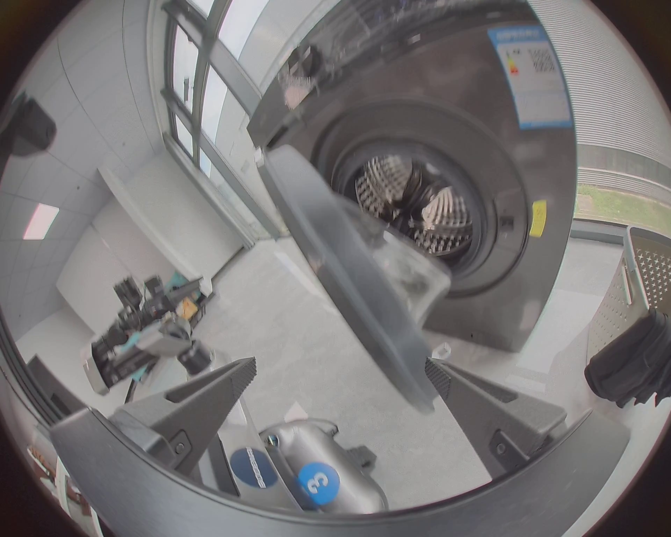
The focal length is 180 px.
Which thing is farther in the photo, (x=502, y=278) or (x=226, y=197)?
(x=226, y=197)

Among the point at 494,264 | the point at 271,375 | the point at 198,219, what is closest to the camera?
the point at 494,264

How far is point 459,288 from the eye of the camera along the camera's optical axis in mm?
349

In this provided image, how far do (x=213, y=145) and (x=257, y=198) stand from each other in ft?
3.13

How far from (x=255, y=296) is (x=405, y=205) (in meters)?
1.54

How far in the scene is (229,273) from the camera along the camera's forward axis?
2.96 m

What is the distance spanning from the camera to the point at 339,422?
52.4 cm

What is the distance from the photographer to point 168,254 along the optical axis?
223.9 cm

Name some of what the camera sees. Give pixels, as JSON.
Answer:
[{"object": "drum", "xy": [413, 203]}]

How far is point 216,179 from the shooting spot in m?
2.63

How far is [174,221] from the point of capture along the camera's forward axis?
100.36 inches

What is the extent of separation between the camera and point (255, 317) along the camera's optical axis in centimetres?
136.3

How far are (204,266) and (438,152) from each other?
3768 millimetres

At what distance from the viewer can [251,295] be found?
170.7cm

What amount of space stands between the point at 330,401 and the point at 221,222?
3.65 m

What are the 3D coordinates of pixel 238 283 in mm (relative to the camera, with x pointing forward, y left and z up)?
(2237, 1297, -206)

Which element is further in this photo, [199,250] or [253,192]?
[199,250]

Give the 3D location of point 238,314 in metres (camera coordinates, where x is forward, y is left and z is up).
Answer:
(1.584, 0.937, -0.446)
